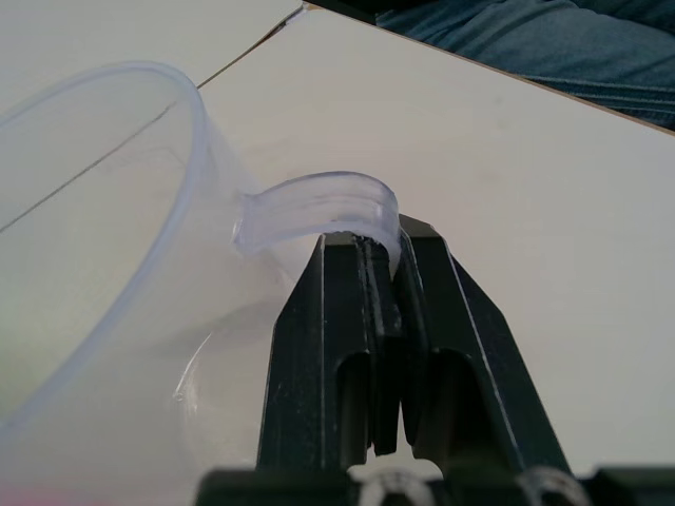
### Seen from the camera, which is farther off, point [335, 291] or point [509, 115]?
The farther one is point [509, 115].

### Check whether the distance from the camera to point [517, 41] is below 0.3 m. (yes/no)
No.

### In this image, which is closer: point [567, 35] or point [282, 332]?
Point [282, 332].

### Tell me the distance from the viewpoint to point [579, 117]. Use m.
0.219 m, roughly.

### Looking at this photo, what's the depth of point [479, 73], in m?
Around 0.252 m.

